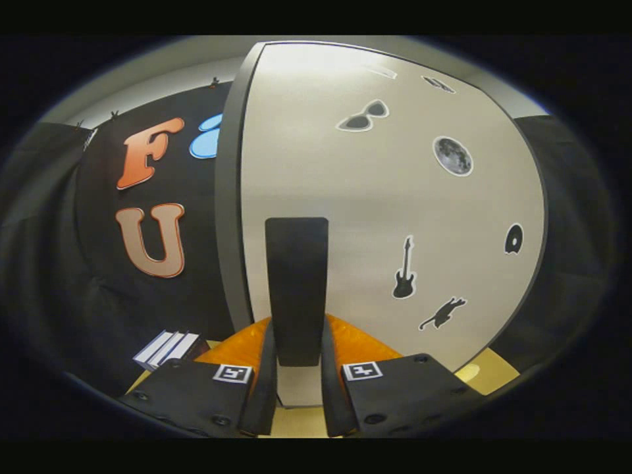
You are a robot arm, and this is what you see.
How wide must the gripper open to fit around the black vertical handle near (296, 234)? 3.1 centimetres
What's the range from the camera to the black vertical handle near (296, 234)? 10.7 centimetres
